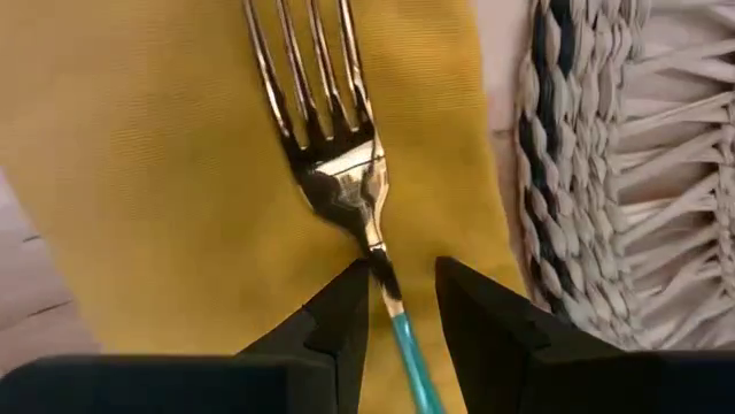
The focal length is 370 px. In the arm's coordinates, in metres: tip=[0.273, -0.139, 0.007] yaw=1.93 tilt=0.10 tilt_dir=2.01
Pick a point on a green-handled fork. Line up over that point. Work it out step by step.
Green-handled fork: pixel (334, 151)
Where the gripper would land: (404, 276)
Offset right in the image ≈ -0.019 m
Offset up in the image ≈ 0.037 m
Image right, in the arm's axes = (cos(yaw), sin(yaw)) = (cos(1.93), sin(1.93)) = (-0.352, 0.936)
Image up, in the arm's axes = (-sin(yaw), cos(yaw)) = (-0.936, -0.352)
Move = offset right · image right + offset up · image up = -0.019 · (-0.352, 0.936) + 0.037 · (-0.936, -0.352) = (-0.028, -0.031) m
New position = tip + move = (0.273, -0.139) + (-0.028, -0.031) = (0.245, -0.170) m
Length of the move = √((-0.028)² + (-0.031)²) = 0.042 m
Already lined up (within 0.02 m)? 0.042 ≥ 0.02, so no
